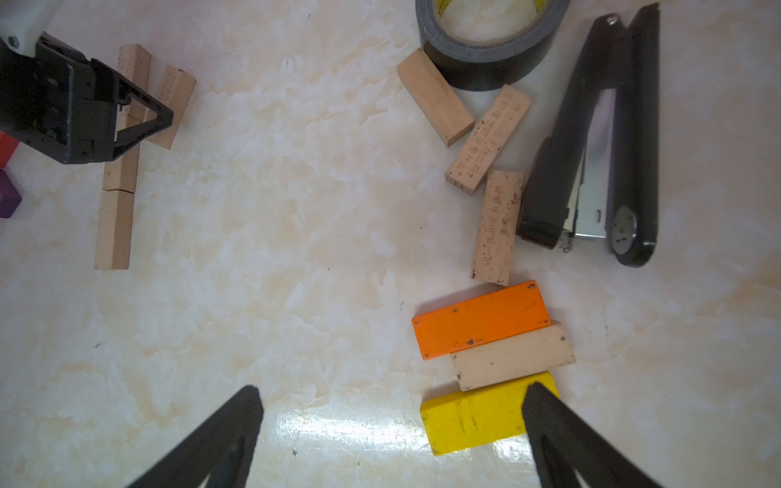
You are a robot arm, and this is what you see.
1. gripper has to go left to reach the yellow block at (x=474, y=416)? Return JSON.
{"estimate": false}
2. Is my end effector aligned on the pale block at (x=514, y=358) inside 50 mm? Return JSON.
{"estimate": false}
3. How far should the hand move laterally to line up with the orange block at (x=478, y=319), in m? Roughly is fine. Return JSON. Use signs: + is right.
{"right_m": 0.06}
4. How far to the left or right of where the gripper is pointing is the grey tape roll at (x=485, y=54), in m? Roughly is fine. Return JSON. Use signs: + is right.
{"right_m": 0.07}
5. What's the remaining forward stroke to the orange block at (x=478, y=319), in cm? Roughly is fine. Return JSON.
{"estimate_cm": 9}
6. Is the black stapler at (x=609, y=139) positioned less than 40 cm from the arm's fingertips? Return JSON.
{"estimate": true}
